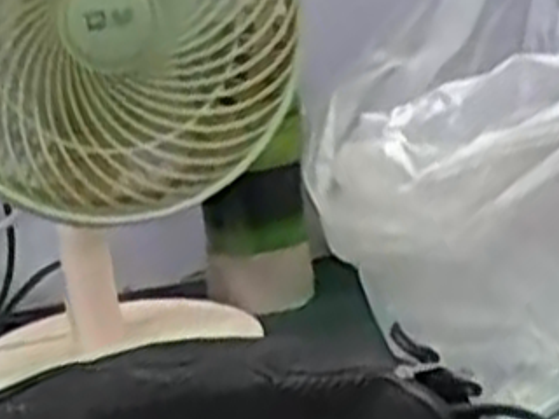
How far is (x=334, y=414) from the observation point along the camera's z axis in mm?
555

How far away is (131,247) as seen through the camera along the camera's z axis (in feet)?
3.129

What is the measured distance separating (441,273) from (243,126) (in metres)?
0.148

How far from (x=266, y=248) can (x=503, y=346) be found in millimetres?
235

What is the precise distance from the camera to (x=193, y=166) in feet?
2.391

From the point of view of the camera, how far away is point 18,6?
677mm

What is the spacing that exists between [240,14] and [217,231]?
0.222 meters

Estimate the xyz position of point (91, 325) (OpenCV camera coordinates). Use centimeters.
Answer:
(-12.6, 7.8, 83.1)

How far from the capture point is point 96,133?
71.6 cm

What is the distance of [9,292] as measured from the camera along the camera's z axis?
0.865 m

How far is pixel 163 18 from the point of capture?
2.324 ft

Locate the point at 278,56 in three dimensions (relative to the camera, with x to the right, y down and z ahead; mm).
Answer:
(-1, -88, 726)

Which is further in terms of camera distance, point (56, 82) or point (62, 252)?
point (62, 252)

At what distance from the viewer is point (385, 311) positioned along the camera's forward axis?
29.86 inches

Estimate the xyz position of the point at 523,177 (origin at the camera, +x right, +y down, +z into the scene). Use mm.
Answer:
(137, -18, 723)

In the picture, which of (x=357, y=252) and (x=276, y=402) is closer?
(x=276, y=402)

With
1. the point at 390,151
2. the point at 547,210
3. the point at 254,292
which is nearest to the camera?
the point at 390,151

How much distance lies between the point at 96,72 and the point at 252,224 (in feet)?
0.836

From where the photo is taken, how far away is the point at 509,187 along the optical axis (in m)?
0.728

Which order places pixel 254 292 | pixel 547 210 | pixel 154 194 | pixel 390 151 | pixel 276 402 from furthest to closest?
pixel 254 292
pixel 547 210
pixel 154 194
pixel 390 151
pixel 276 402

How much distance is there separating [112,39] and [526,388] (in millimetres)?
299

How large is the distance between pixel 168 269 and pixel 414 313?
310 millimetres

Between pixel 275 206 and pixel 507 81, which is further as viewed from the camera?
pixel 275 206
